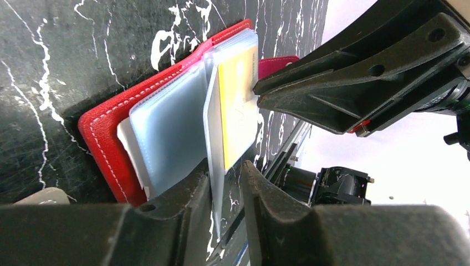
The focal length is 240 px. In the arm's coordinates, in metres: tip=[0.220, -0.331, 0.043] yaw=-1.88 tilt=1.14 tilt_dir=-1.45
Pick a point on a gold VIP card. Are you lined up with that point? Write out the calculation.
Gold VIP card: pixel (237, 68)
Going straight down, the gripper lands at: (202, 156)
Gap right in the picture ≈ 0.043 m
Gap up in the picture ≈ 0.048 m
Picture right, in the arm's axes = (cos(yaw), sin(yaw)) = (cos(-1.88), sin(-1.88)) = (-0.304, -0.953)
Picture up, in the arm's axes = (-sin(yaw), cos(yaw)) = (0.953, -0.304)
Move = gap right * picture right + gap up * picture up = 0.043 * (-0.304, -0.953) + 0.048 * (0.953, -0.304) = (0.033, -0.056) m
Target = tip + move = (0.220, -0.331) + (0.033, -0.056) = (0.253, -0.387) m
Length of the move = sqrt(0.033^2 + (-0.056)^2) = 0.065 m
Lined up (within 0.02 m)? 0.065 >= 0.02, so no
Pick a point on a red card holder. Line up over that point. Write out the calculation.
Red card holder: pixel (98, 122)
Going straight down, the gripper lands at: (202, 156)
Gap right in the picture ≈ -0.058 m
Gap up in the picture ≈ 0.047 m
Picture right, in the arm's axes = (cos(yaw), sin(yaw)) = (cos(-1.88), sin(-1.88)) = (-0.304, -0.953)
Picture up, in the arm's axes = (-sin(yaw), cos(yaw)) = (0.953, -0.304)
Move = gap right * picture right + gap up * picture up = -0.058 * (-0.304, -0.953) + 0.047 * (0.953, -0.304) = (0.062, 0.041) m
Target = tip + move = (0.220, -0.331) + (0.062, 0.041) = (0.282, -0.290) m
Length of the move = sqrt(0.062^2 + 0.041^2) = 0.074 m
Lined up before the move (within 0.02 m)? 0.074 >= 0.02, so no
